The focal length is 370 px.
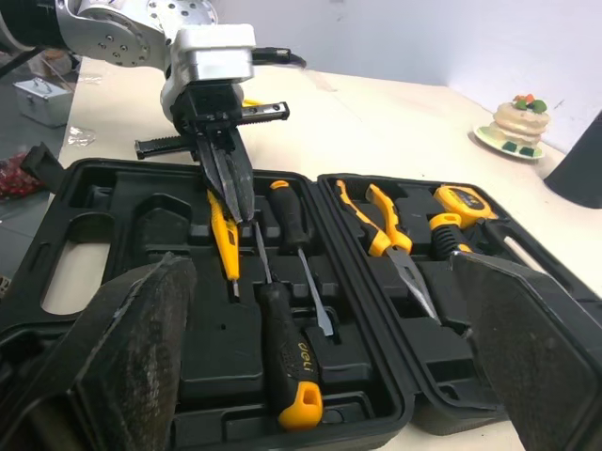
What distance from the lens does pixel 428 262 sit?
0.904 ft

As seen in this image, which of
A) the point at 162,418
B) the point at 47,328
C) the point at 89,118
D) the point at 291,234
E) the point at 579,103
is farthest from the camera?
the point at 579,103

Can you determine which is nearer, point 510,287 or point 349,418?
point 510,287

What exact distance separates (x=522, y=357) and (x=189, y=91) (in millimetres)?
256

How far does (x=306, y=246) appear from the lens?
267 mm

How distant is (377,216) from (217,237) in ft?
0.454

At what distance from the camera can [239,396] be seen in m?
0.178

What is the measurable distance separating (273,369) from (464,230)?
236 millimetres

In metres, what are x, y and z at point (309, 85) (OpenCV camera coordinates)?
(0.015, -0.257, 0.687)

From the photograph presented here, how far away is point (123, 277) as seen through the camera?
0.075 m

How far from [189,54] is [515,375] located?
0.243 meters

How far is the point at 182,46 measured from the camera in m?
0.233

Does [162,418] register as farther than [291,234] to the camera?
No

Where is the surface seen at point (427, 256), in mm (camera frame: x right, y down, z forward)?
(105, 27, 309)

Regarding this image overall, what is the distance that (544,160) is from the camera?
63.5 centimetres

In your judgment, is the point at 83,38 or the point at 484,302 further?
the point at 83,38

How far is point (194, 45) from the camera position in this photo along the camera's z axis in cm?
23.2

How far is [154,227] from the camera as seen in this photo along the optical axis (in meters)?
0.263

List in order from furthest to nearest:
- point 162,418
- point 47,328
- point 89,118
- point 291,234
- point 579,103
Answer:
point 579,103 > point 89,118 > point 291,234 > point 47,328 > point 162,418

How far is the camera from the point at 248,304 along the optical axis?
0.216m

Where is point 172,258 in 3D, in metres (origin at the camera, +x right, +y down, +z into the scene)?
(-0.032, 0.008, 0.092)

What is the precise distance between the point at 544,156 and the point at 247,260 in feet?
2.088

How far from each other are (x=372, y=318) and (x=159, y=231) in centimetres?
15.5
